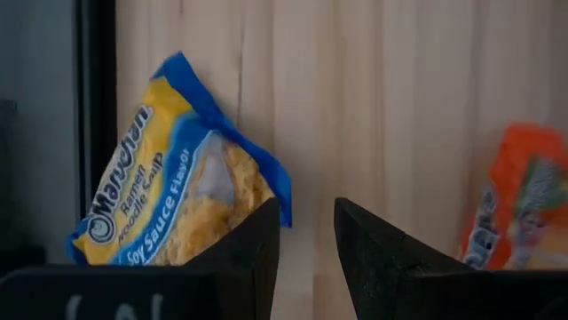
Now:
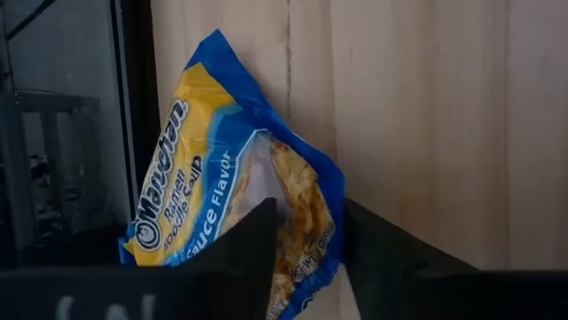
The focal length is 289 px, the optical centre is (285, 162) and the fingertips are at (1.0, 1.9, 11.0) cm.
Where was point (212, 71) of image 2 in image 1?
[174, 84]
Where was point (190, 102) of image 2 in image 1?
[155, 107]
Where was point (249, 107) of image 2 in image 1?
[205, 114]
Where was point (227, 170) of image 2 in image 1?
[185, 163]
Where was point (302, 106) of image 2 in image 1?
[249, 114]
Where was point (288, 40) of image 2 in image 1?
[239, 66]
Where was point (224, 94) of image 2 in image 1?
[184, 103]
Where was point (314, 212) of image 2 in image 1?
[257, 193]
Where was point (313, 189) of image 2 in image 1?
[256, 176]
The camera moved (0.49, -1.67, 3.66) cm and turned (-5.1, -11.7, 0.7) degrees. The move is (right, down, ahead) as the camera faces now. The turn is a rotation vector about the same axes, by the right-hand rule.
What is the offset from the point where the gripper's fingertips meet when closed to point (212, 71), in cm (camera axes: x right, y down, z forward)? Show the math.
In image 1: (174, 84)
Lens distortion: small
With the camera's turn undone = (174, 84) rotated by (5.1, 11.7, -0.7) degrees = (235, 62)
Parallax in x = 235 - 212 = 23 px
Pixels from centre = 235 - 285 = -50 px
Depth = (focal length * move right - pixels from centre * move ahead) / parallax = (289 * 0.49 - (-50) * 3.66) / 23 = (141.61 - (-183)) / 23 = 324.61 / 23 = 14.1 cm
Right of the camera = (x - centre x) * depth / focal length = (212 - 285) * 14.1 / 289 = -3.6 cm
Down from the camera = (y - centre y) * depth / focal length = (71 - 162) * 14.1 / 289 = -4.4 cm
Offset = (right, down, depth) - fingertips = (-3.6, -4.4, 14.1) - (1.0, 1.9, 11.0) = (-4.6, -6.3, 3.1) cm
If I closed now, would that point be between the fingertips? no
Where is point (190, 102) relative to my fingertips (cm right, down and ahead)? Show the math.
In image 1: (155, 107)
Lens distortion: small
With the camera's turn undone = (155, 107) rotated by (5.1, 11.7, -0.7) degrees = (218, 86)
Parallax in x = 218 - 190 = 28 px
Pixels from centre = 218 - 285 = -67 px
Depth = (focal length * move right - pixels from centre * move ahead) / parallax = (289 * 0.49 - (-67) * 3.66) / 28 = (141.61 - (-245.22)) / 28 = 386.83 / 28 = 13.8 cm
Right of the camera = (x - centre x) * depth / focal length = (190 - 285) * 13.8 / 289 = -4.5 cm
Down from the camera = (y - centre y) * depth / focal length = (102 - 162) * 13.8 / 289 = -2.9 cm
Offset = (right, down, depth) - fingertips = (-4.5, -2.9, 13.8) - (1.0, 1.9, 11.0) = (-5.5, -4.8, 2.8) cm
If I closed now, would that point be between the fingertips? no
